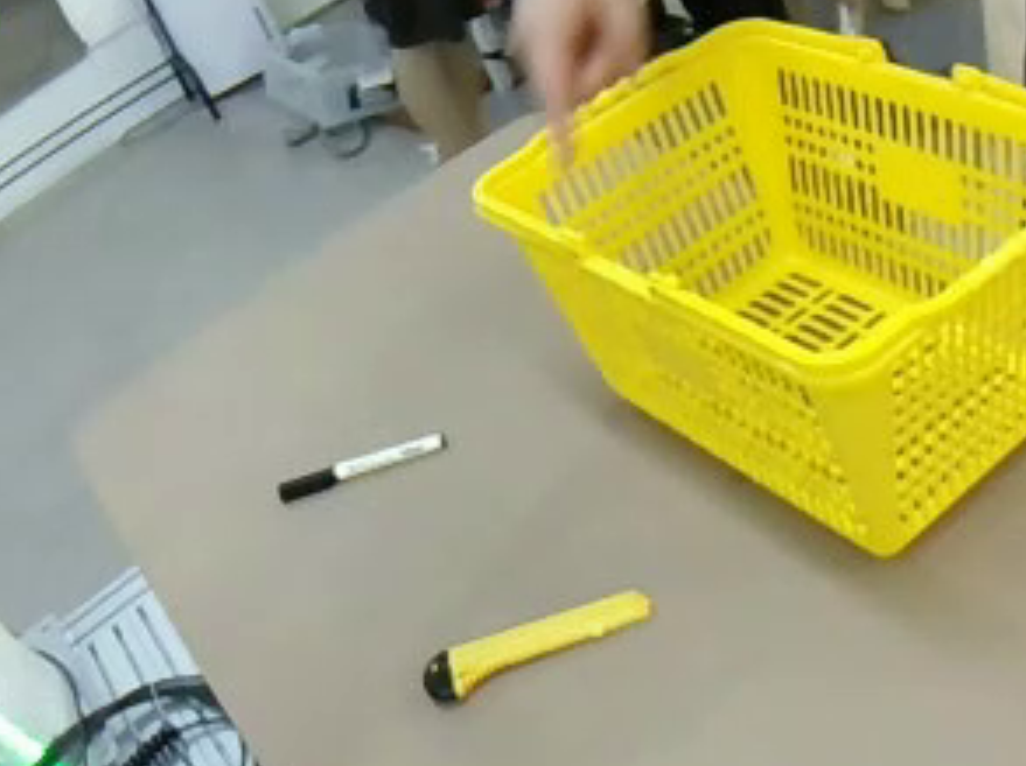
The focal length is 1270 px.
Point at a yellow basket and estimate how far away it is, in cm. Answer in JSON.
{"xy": [817, 250], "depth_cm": 93.1}
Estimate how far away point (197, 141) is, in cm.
388.5
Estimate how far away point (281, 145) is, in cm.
363.8
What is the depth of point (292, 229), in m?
3.21
